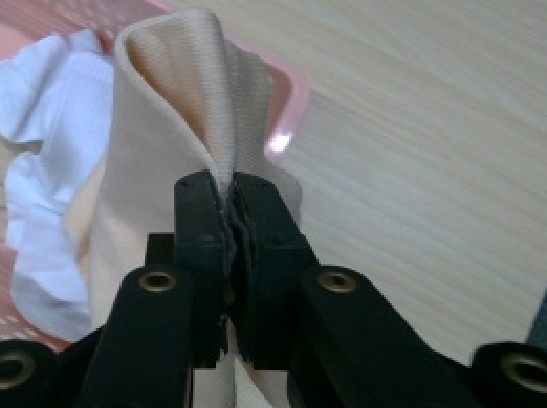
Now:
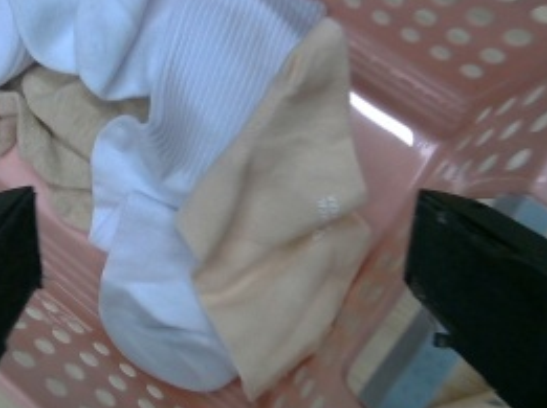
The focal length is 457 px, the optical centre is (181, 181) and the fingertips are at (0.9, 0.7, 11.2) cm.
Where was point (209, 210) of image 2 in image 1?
[82, 210]
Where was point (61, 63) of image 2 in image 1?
out of view
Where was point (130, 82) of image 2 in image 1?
[32, 131]
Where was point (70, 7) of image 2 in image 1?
out of view
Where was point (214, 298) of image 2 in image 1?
[92, 276]
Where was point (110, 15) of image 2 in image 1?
[16, 86]
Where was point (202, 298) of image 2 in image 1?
[83, 277]
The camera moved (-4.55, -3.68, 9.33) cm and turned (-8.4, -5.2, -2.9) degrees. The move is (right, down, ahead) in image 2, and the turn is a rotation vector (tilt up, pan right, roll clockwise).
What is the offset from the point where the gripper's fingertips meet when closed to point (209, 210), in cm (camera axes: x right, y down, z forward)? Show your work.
Match in image 1: (82, 210)
Lens distortion: small
Corrected for the turn = (82, 210) rotated by (8.4, 5.2, 2.9) degrees = (125, 139)
Parallax in x = 125 - 209 = -84 px
Pixels from centre = 125 - 181 = -56 px
Depth = (focal length * move right - pixels from centre * move ahead) / parallax = (457 * (-4.55) - (-56) * 9.33) / (-84) = (-2079.35 - (-522.48)) / (-84) = -1556.87 / (-84) = 18.5 cm
Right of the camera = (x - centre x) * depth / focal length = (209 - 181) * 18.5 / 457 = 1.1 cm
Down from the camera = (y - centre y) * depth / focal length = (210 - 181) * 18.5 / 457 = 1.2 cm
Offset = (right, down, depth) - fingertips = (1.1, 1.2, 18.5) - (0.9, 0.7, 11.2) = (0.2, 0.5, 7.3) cm
Would closing now pinch that exact spot? no
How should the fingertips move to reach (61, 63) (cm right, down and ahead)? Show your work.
Match in image 1: out of view, so can't triangulate
Depth ≈ 20.6 cm
Right of the camera = (x - centre x) * depth / focal length = (61 - 181) * 20.6 / 457 = -5.4 cm
Down from the camera = (y - centre y) * depth / focal length = (63 - 181) * 20.6 / 457 = -5.3 cm
Offset = (right, down, depth) - fingertips = (-5.4, -5.3, 20.6) - (0.9, 0.7, 11.2) = (-6.3, -6.0, 9.4) cm
Would closing now pinch that exact spot? no
